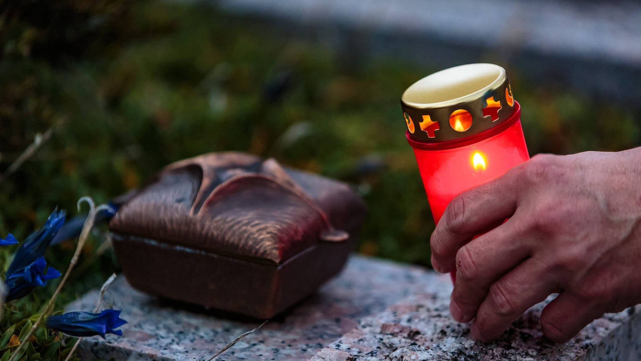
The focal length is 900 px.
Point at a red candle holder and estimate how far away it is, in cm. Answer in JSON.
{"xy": [462, 129], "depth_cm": 52.0}
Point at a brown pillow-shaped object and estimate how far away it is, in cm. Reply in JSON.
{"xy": [236, 233], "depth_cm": 60.5}
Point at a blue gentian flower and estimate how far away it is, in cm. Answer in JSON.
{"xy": [87, 323], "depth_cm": 52.5}
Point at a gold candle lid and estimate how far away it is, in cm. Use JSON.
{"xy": [457, 103], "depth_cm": 51.0}
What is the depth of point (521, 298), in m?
0.53
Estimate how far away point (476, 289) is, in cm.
54.4
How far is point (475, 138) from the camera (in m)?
0.52
